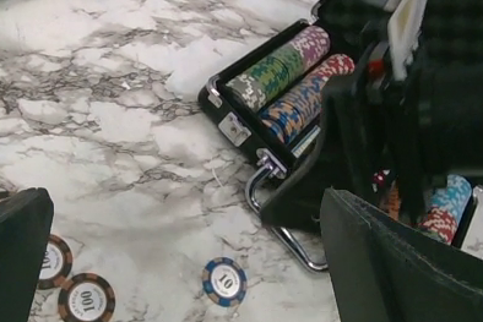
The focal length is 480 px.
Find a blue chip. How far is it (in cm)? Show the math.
Pixel: (222, 274)
Edges: (224, 257), (224, 306)
Size in the image = 306 - 257 = 49 px
Real size ≈ 3.9 cm
Depth = focal length · real size / size in the image = 480 · 3.9 / 49 = 38.2 cm
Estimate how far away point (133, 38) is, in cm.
48.2
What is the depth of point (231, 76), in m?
0.466
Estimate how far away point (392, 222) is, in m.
0.112
